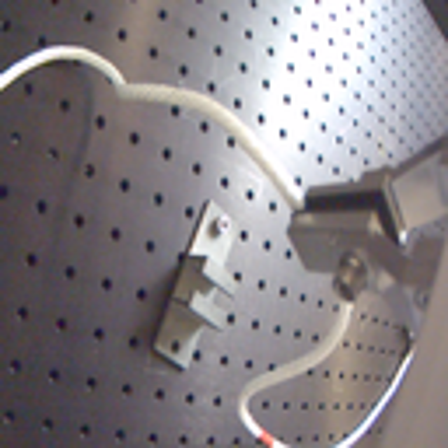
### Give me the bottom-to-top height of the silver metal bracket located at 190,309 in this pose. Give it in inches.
1.1 in.

